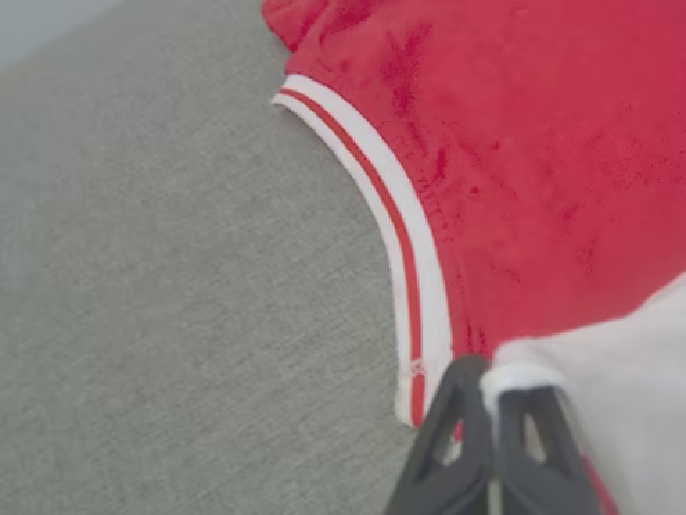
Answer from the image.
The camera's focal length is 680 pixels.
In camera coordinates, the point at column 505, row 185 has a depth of 0.22 m.
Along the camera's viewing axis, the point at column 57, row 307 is 0.28 m out.
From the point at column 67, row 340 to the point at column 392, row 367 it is 0.12 m.
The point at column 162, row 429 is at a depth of 0.22 m.
